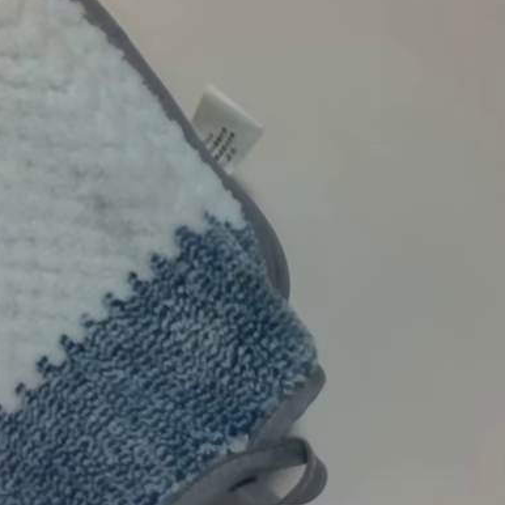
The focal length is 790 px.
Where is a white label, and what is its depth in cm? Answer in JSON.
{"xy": [228, 127], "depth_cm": 23.2}
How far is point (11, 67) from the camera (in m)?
0.20
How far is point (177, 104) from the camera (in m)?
0.23
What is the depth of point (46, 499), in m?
0.19
